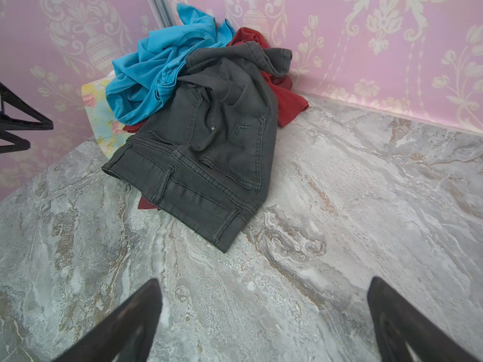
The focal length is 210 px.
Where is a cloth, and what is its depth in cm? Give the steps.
Position in the image: (141, 90)
Opposite edges: (110, 107), (212, 17)
Apparent size = √((212 - 110)² + (107 - 17)²) = 136 px
Actual size ≈ 32.0 cm
Depth = focal length × actual size / apparent size = 210 × 32.0 / 136 = 49.4 cm
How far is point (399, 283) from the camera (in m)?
0.252
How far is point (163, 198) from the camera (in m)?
0.341
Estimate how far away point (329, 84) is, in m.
0.499
